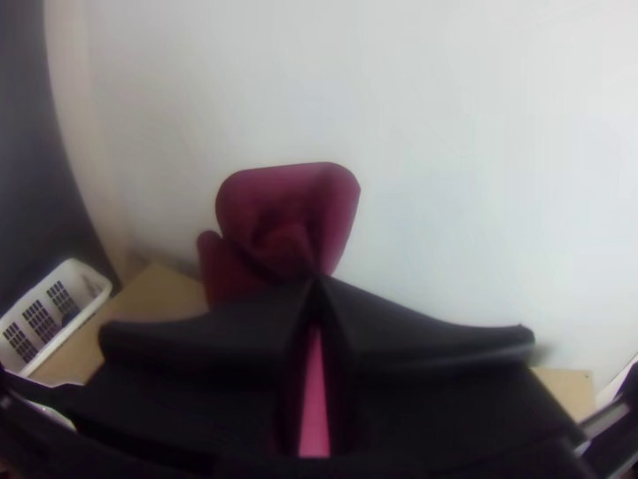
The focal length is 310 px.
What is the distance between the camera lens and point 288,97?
48.8 centimetres

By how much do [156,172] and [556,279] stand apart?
101.9cm

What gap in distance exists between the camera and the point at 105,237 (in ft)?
4.282

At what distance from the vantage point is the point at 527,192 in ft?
1.356

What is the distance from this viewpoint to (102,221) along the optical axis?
4.006 feet

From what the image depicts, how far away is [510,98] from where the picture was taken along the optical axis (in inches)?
13.67

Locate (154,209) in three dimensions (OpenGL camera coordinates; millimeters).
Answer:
(-524, 83, -869)

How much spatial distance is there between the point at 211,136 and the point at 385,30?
420 millimetres

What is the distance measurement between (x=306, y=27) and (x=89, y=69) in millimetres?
817

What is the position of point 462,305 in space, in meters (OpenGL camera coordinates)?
(0.308, -0.149, -0.597)

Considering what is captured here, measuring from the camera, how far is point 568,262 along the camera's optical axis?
44.2cm

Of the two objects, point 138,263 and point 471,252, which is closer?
point 471,252

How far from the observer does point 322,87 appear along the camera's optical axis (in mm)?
455

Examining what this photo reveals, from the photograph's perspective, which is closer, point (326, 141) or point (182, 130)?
point (326, 141)

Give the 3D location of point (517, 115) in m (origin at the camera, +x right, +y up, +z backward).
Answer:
(0.299, 0.176, -0.358)

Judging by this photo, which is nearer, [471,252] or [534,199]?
[534,199]

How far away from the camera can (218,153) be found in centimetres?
62.4

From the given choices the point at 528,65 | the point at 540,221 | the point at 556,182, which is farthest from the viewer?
the point at 540,221

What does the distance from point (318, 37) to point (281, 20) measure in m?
0.076

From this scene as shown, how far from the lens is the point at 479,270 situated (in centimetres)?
53.3

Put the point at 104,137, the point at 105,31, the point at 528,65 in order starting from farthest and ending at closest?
the point at 104,137
the point at 105,31
the point at 528,65

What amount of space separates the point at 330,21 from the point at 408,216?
0.359m

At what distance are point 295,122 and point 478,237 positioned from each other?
38.9cm
